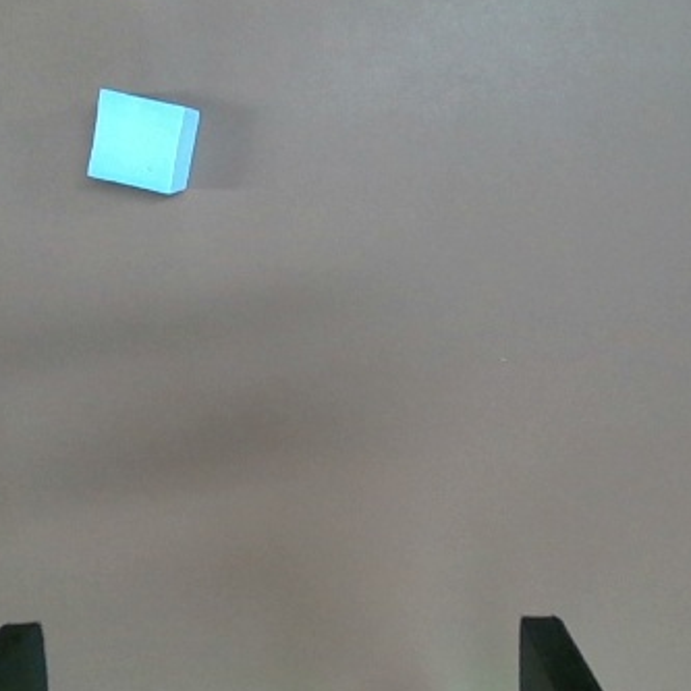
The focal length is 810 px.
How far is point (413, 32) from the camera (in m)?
0.595
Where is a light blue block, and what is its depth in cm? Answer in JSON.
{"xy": [146, 140], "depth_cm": 55.6}
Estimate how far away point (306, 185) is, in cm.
62.1
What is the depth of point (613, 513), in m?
0.682
